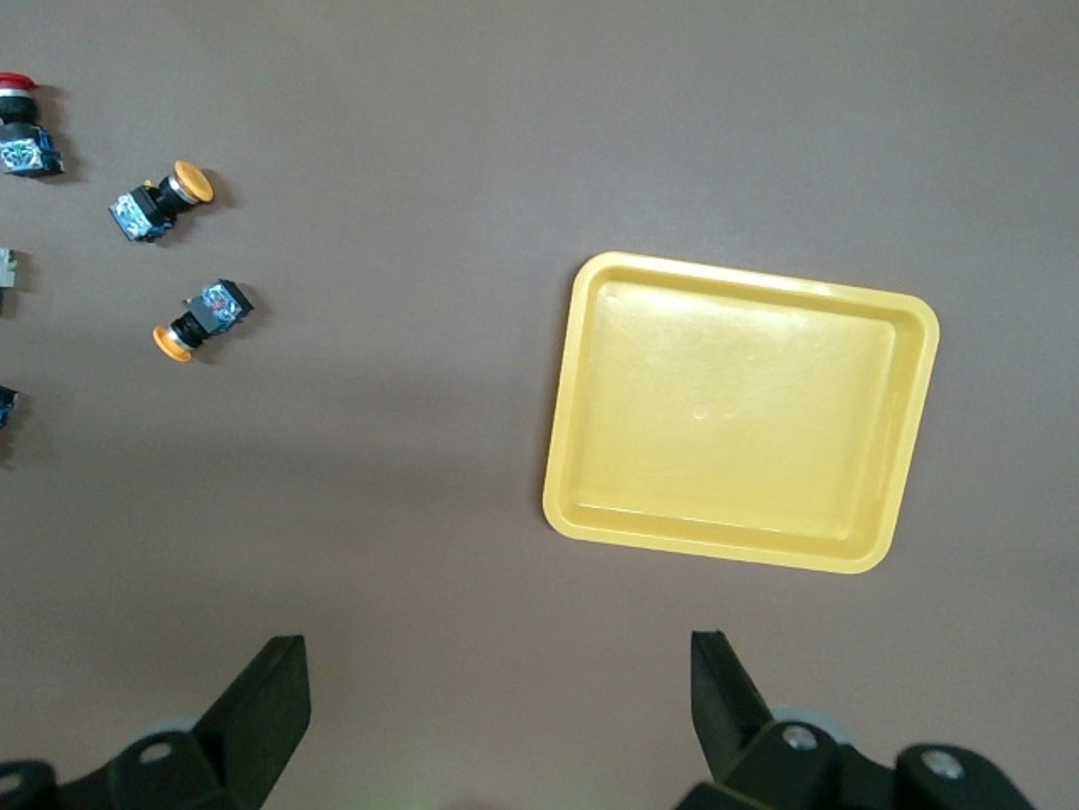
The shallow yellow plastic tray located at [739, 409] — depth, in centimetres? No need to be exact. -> Measured from the camera, the shallow yellow plastic tray located at [739, 409] is 62 cm away.
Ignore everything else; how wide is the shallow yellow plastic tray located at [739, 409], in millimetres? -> The shallow yellow plastic tray located at [739, 409] is roughly 333 mm across.
